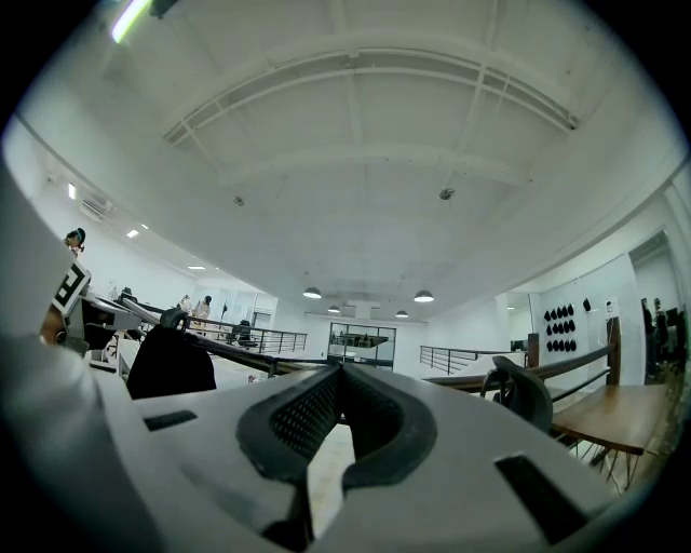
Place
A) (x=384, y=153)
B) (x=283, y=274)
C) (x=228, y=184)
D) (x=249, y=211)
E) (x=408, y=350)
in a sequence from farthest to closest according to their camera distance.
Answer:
(x=408, y=350) → (x=283, y=274) → (x=249, y=211) → (x=228, y=184) → (x=384, y=153)

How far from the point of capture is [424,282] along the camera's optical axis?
16.719 feet

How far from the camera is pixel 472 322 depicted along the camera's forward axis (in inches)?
146.05

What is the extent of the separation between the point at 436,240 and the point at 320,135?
10.067 feet

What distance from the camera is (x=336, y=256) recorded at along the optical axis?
444.7cm

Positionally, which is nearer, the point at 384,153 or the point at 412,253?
the point at 384,153

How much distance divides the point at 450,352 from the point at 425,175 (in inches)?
196.17

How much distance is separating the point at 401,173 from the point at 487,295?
311.4 centimetres

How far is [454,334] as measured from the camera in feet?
14.728

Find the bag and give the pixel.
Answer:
[173,366]

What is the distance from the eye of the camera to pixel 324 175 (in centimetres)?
237.1

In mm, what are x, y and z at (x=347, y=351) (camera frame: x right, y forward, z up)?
(91, 7258, -3165)

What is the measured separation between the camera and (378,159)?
2044 mm

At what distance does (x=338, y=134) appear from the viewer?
1.765 m

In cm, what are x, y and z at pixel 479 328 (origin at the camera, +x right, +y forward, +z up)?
(339.7, 335.1, -114.3)

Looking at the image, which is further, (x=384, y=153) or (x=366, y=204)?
(x=366, y=204)

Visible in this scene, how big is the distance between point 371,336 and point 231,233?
6.678m

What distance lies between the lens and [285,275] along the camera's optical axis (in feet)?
16.889
